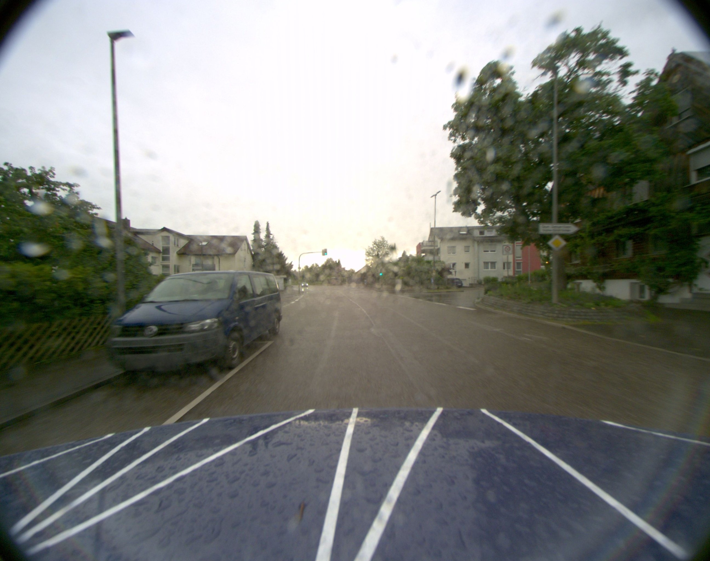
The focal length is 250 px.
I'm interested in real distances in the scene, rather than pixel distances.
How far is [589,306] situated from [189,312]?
1078 centimetres

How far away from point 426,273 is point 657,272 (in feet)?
84.1

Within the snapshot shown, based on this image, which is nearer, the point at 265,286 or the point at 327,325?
the point at 265,286

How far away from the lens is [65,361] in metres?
5.56

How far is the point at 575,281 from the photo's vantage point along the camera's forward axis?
50.6ft

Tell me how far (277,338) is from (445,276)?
1272 inches

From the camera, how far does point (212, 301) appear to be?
490 centimetres

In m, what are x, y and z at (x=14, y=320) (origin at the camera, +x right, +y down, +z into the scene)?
(-6.80, 0.74, 4.96)

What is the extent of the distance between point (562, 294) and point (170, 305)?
39.5 feet

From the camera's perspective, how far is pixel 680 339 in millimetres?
5593

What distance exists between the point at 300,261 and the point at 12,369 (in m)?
33.0

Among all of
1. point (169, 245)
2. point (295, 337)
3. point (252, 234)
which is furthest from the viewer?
point (252, 234)

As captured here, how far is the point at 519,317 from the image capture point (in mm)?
8818

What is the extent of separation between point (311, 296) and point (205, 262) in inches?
775

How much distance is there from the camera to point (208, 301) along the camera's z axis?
191 inches

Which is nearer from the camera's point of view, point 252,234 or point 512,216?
point 512,216

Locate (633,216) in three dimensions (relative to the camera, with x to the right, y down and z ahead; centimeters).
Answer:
(1305, -314, 1176)

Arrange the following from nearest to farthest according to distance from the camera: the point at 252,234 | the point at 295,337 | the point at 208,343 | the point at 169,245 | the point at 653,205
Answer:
the point at 208,343 < the point at 295,337 < the point at 653,205 < the point at 169,245 < the point at 252,234

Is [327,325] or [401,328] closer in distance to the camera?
[401,328]

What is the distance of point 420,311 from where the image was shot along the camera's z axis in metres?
12.4

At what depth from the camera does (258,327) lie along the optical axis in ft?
19.8

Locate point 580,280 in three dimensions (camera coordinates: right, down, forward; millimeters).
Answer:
(13484, -156, 15001)

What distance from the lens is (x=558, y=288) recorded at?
1058 cm
